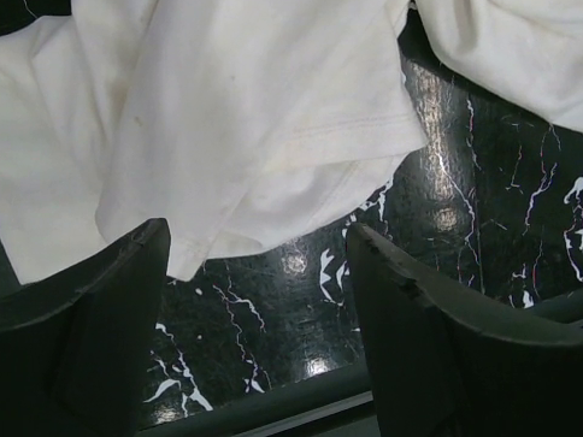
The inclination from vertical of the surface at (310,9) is 72°.
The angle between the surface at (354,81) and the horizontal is 4°.
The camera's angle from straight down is 24°.
